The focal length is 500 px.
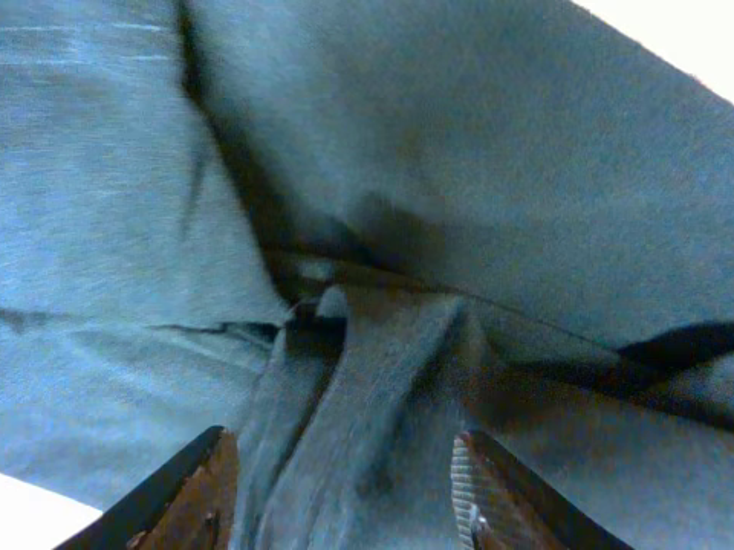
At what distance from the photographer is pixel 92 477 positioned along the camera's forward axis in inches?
7.61

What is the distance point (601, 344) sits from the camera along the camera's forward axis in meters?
0.16

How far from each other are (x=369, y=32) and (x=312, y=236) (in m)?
0.06

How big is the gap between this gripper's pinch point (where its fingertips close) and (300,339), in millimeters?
58

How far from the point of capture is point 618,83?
0.423ft

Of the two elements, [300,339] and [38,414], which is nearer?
[300,339]

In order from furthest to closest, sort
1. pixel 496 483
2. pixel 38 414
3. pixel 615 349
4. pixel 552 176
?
pixel 38 414
pixel 615 349
pixel 552 176
pixel 496 483

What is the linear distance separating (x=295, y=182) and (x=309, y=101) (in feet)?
0.08

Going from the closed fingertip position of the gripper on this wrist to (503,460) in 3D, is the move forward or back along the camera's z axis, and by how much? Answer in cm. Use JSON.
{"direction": "back", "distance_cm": 1.8}

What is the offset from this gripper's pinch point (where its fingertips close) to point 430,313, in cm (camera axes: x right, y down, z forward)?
(2.3, -2.3, 4.9)

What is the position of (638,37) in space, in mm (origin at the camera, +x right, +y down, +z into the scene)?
(70, -61, 130)

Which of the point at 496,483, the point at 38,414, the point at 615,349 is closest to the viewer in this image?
the point at 496,483

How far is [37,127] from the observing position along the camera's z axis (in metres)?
0.11

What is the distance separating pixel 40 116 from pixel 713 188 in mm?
175

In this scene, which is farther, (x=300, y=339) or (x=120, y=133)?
(x=300, y=339)

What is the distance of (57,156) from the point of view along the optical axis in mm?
114

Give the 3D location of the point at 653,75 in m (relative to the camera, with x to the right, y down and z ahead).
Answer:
(0.074, -0.052, 0.130)

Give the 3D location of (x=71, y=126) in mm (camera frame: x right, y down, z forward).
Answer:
(-70, -35, 112)

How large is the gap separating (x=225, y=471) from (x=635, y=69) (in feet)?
0.44

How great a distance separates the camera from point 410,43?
13.1 centimetres

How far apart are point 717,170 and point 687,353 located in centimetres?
5.6

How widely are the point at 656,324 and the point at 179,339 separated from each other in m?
0.15

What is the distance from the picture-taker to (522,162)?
0.451ft

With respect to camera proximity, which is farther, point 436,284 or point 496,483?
point 436,284

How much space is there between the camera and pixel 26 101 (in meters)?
0.11

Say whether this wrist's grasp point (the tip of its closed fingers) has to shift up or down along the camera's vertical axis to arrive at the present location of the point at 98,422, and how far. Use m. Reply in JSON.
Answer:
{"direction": "down", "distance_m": 0.022}

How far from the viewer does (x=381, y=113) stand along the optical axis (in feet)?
0.46
